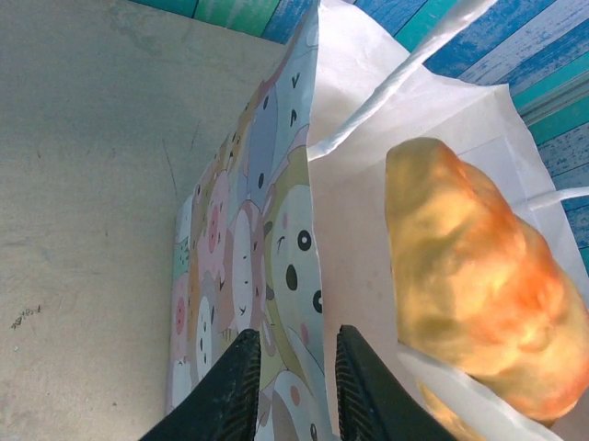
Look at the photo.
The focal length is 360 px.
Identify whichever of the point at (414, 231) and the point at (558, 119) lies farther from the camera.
Looks like the point at (558, 119).
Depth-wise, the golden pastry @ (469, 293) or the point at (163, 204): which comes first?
The golden pastry @ (469, 293), I think.
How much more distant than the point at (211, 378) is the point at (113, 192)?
0.262 m, approximately.
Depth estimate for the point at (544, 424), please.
The point at (544, 424) sits about 0.097 m away.
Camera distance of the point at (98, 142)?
It's about 0.335 m away.
